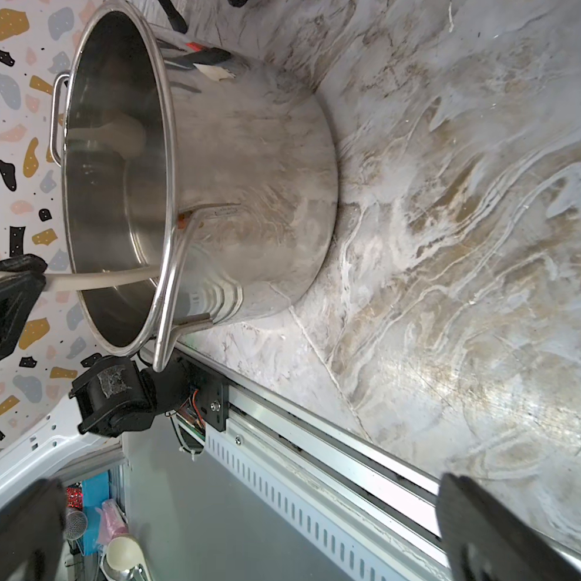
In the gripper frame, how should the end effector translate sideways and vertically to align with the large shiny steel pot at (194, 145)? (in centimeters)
It's 3.9 centimeters left and 4.4 centimeters up.
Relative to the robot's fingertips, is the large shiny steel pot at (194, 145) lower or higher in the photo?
In the photo, the large shiny steel pot at (194, 145) appears higher than the robot's fingertips.
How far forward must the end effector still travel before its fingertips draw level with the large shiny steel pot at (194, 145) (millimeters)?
About 188 millimeters, forward only.
